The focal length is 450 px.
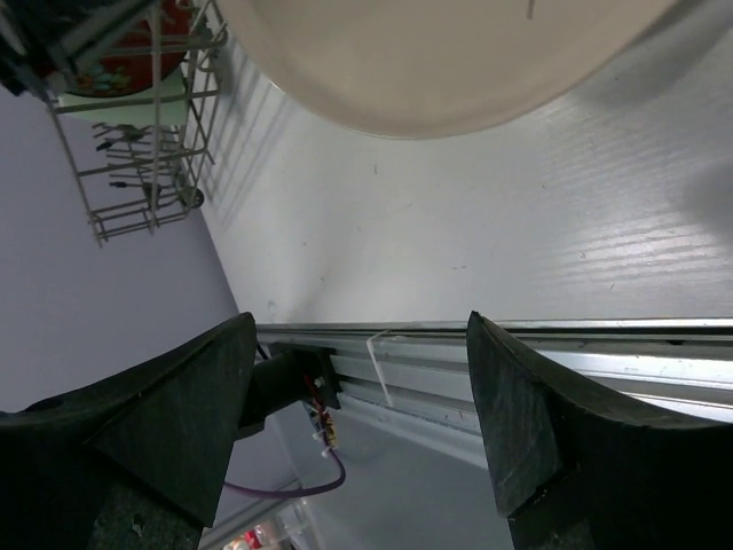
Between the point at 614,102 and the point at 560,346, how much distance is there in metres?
0.113

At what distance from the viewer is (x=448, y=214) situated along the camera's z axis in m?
0.257

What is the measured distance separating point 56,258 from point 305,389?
1.564ft

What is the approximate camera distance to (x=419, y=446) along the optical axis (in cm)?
37.8

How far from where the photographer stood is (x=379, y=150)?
291mm

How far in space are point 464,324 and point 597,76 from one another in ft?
0.518

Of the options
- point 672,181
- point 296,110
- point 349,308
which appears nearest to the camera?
point 672,181

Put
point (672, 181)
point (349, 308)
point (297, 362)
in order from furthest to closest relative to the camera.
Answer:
point (297, 362)
point (349, 308)
point (672, 181)

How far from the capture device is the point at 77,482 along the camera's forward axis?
6.3 cm

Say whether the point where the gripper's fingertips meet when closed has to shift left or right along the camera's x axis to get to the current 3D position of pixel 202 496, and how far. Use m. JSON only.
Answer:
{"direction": "left", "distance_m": 0.036}

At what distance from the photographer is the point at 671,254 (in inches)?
6.41

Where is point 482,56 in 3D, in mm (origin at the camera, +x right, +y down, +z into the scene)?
(36, -73, 152)

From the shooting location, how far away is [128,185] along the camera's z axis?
678 millimetres

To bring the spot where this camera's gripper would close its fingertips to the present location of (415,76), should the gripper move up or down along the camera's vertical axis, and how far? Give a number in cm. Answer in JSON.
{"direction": "up", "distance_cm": 9.2}

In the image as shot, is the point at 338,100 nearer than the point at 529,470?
No

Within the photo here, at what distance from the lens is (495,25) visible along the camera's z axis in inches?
5.95

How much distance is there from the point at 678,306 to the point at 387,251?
0.191m

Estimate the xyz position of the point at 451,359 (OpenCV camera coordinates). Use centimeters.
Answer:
(5.1, 5.7, 29.8)

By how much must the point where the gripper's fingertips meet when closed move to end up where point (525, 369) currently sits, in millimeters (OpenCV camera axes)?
(38, 2, -53)

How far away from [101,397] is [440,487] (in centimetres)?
34.4

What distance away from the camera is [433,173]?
0.256 m

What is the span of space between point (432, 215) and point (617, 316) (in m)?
0.118

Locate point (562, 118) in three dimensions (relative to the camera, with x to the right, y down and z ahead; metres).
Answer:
(0.076, -0.062, 0.180)

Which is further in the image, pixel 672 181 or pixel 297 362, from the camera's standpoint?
pixel 297 362

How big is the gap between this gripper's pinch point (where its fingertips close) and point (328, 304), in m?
0.300

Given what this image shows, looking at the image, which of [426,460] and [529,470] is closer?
[529,470]

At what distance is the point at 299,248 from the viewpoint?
0.459 metres
